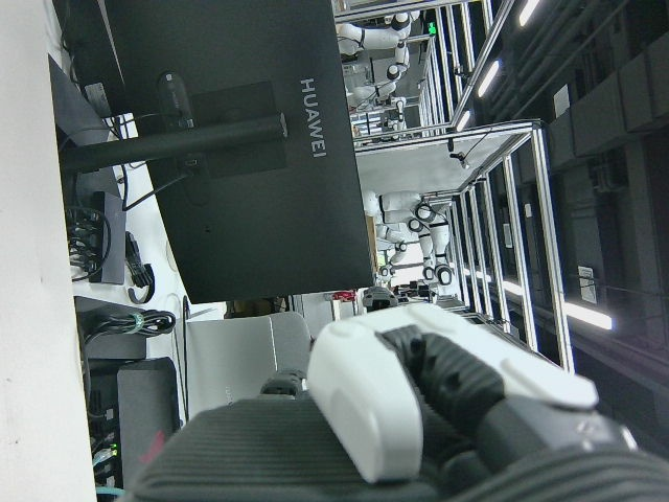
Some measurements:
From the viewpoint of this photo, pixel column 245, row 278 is 82.9 centimeters away.
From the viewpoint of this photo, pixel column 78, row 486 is 53.8 centimeters away.
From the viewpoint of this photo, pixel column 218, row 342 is 103.8 centimeters away.
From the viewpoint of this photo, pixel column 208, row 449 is 9.5 centimeters away.
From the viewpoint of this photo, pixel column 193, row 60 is 69.1 centimeters away.
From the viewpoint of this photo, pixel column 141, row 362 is 80.9 centimeters away.
